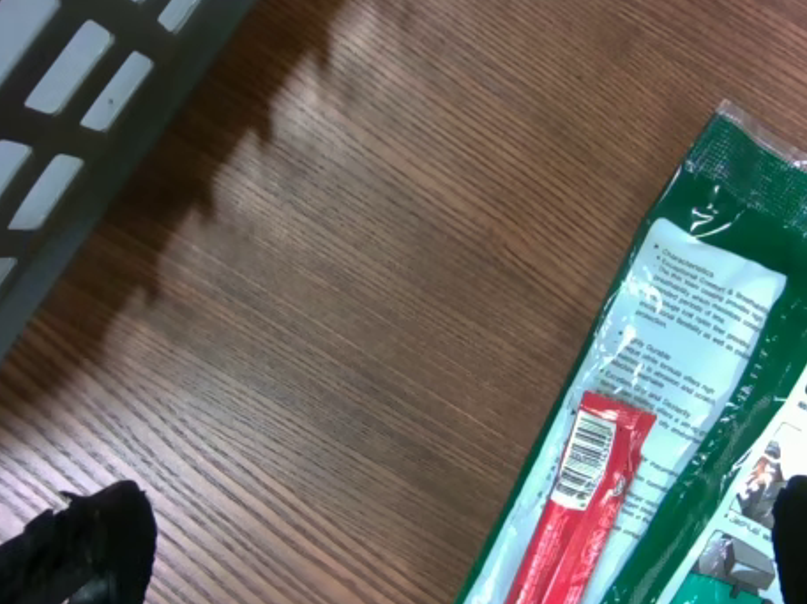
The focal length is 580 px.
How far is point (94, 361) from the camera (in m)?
0.222
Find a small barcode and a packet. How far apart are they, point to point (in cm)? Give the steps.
Small barcode: pixel (590, 438), depth ≈ 19.7 cm
Packet: pixel (799, 325), depth ≈ 20.6 cm
Gap across the image ≈ 8.7 cm
Depth gap = 20.6 - 19.7 = 0.9 cm
Straight-line distance = √(gap across the image² + depth gap²) = √(8.7² + 0.9²) = 8.7 cm
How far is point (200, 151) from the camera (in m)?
0.218
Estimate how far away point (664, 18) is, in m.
0.215
